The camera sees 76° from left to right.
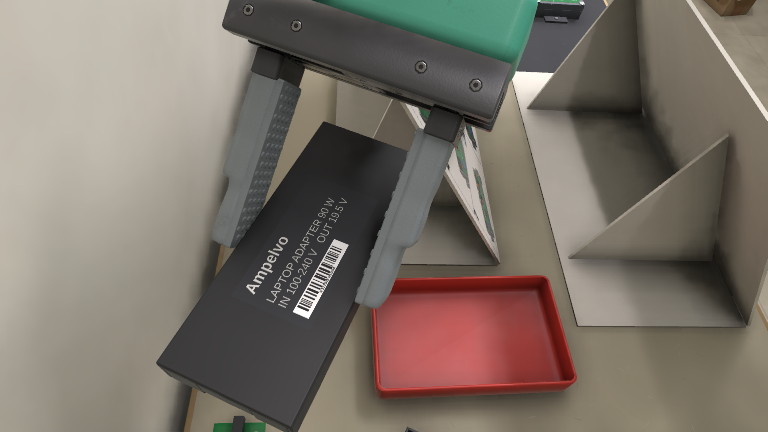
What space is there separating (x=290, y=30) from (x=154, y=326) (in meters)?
0.307

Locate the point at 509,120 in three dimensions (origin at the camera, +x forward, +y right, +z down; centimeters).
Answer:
(71.1, 18.0, -13.7)

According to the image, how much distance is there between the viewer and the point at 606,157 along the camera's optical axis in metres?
0.677

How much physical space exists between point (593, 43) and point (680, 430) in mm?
455

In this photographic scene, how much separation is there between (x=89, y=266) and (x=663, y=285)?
564mm

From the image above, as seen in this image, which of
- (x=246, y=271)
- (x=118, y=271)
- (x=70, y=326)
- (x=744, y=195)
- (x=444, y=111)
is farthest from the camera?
(x=744, y=195)

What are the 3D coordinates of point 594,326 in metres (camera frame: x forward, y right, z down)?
(0.531, 0.225, 0.118)

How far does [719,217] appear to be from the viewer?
521 millimetres

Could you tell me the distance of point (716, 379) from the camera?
507 millimetres

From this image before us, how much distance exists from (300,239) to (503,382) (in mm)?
343

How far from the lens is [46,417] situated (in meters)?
0.259

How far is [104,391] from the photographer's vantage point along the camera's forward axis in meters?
0.321

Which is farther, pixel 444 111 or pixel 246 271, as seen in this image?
pixel 246 271

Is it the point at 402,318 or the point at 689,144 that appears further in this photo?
the point at 689,144

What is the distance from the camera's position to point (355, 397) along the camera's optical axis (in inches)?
18.54

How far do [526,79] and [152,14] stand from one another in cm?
55.3

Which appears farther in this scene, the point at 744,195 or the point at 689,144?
the point at 689,144

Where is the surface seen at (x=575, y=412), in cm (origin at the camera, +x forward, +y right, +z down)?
(47.8, 18.4, 18.9)

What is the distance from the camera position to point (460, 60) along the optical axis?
6.90 inches

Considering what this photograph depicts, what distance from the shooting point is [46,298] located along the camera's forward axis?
0.256 metres

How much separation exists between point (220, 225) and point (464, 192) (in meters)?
0.309

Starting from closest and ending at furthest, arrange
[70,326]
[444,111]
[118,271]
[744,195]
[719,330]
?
[444,111], [70,326], [118,271], [744,195], [719,330]

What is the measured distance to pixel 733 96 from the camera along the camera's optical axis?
0.388 metres
